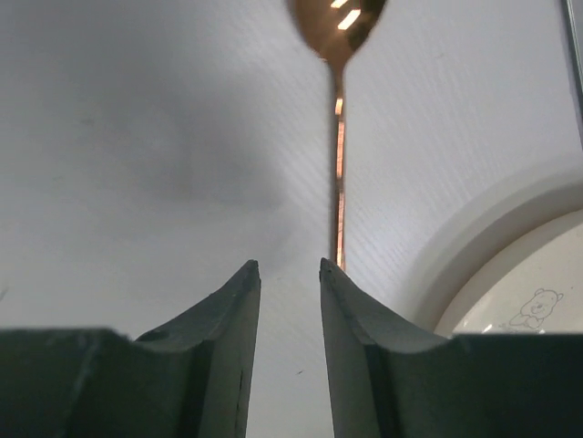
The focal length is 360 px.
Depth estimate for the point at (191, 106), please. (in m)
About 0.146 m
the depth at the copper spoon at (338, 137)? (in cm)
About 16.6 cm
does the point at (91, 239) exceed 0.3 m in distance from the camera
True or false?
False
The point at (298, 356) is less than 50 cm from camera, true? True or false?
True
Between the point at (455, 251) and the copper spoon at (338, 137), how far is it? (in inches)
About 4.4 in
